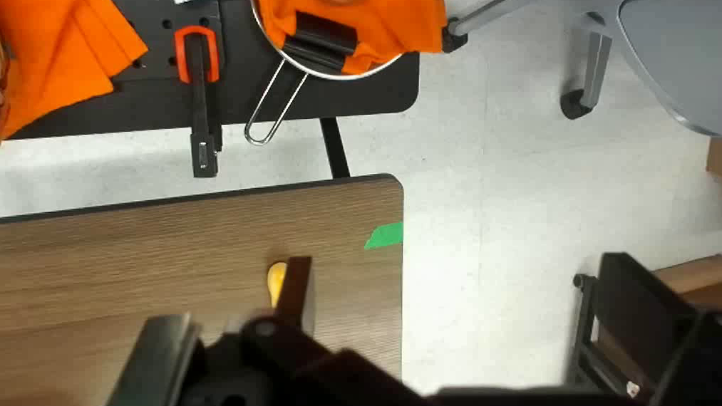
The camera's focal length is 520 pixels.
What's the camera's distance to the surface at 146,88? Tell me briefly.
Around 0.41 m.

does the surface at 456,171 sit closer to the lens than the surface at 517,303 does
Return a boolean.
True

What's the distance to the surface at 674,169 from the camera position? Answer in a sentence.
The surface at 674,169 sits about 1.51 m away.

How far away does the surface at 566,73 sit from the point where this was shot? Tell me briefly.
1.31 m or so.

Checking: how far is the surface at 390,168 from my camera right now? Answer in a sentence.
Its depth is about 1.30 m.

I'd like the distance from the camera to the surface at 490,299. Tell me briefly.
1.55 m.

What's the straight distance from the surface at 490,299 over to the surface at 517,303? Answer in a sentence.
They're about 0.10 m apart.

